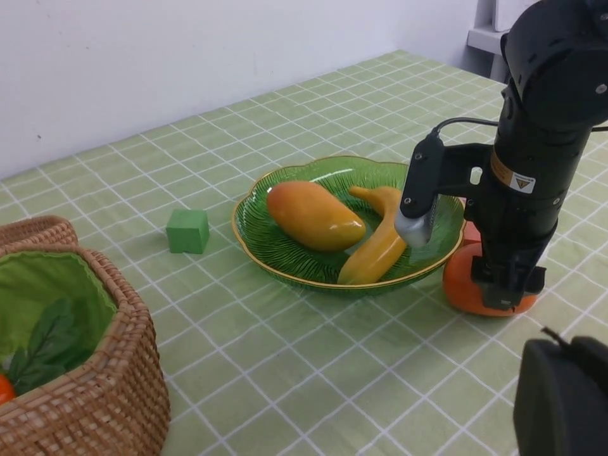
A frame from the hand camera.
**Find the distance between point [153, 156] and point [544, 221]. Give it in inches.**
21.7 in.

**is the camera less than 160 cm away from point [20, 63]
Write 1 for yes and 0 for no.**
1

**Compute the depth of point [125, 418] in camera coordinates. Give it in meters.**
0.360 m.

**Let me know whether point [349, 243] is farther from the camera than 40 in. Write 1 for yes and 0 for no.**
0

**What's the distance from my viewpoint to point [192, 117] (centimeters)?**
88.6 cm.

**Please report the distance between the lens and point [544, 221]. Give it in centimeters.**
39.8 cm.

